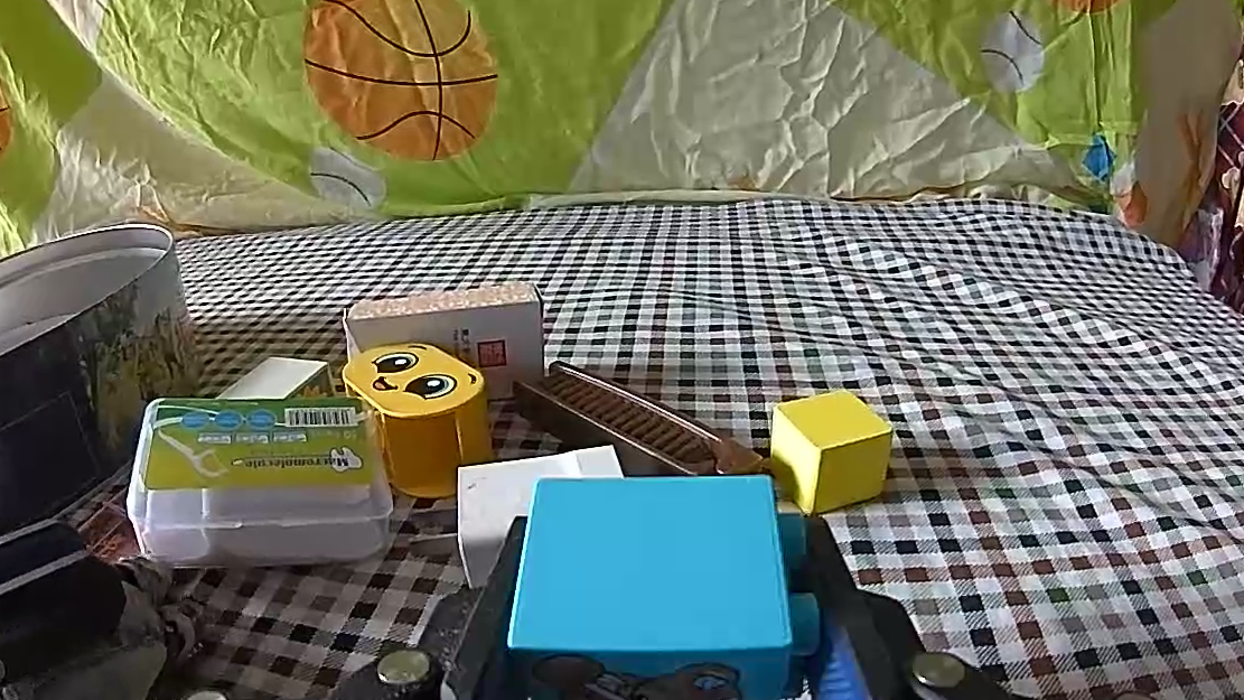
[request] How wide is the yellow cube where the fingers would close on it?
1: 1.5 in
2: 5.6 in
3: 2.9 in
4: 10.8 in
[reply] 1
[request] Can you estimate how far the yellow cube at (828, 444) is from the blue block at (654, 621)?
1: 1.8 in
2: 2.9 in
3: 7.7 in
4: 4.7 in
[reply] 4
[request] Give me the range from the camera to the yellow cube.
1: 15.6 in
2: 7.7 in
[reply] 2
